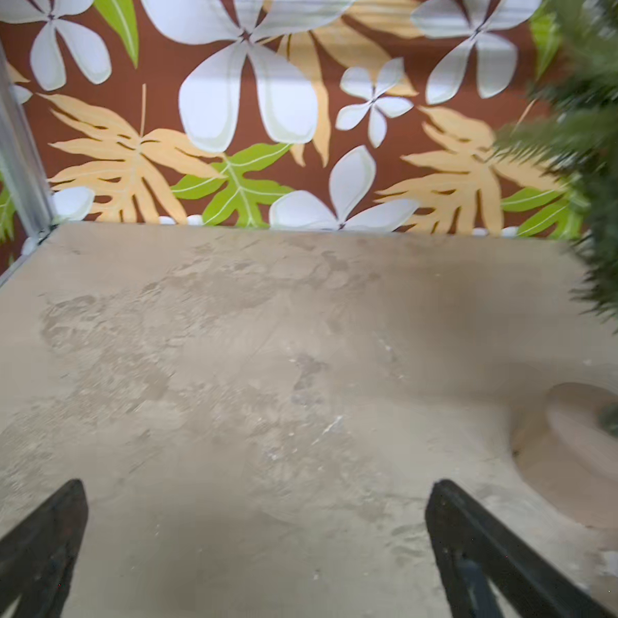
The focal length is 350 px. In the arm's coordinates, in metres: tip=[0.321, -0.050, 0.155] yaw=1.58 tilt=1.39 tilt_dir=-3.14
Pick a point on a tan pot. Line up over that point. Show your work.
Tan pot: pixel (606, 479)
Going straight down, the gripper lands: below the picture
Offset right in the picture ≈ 0.210 m
Offset up in the picture ≈ 0.060 m
Picture right, in the arm's axes = (cos(yaw), sin(yaw)) = (cos(1.58), sin(1.58)) = (-0.009, 1.000)
Picture up, in the arm's axes = (-sin(yaw), cos(yaw)) = (-1.000, -0.009)
Move = offset right × picture right + offset up × picture up = 0.210 × (-0.009, 1.000) + 0.060 × (-1.000, -0.009) = (-0.062, 0.209) m
Target = tip + move = (0.321, -0.050) + (-0.062, 0.209) = (0.259, 0.159) m
Length of the move = √((-0.062)² + 0.209²) = 0.218 m
Already lined up (within 0.02 m)? 0.218 ≥ 0.02, so no
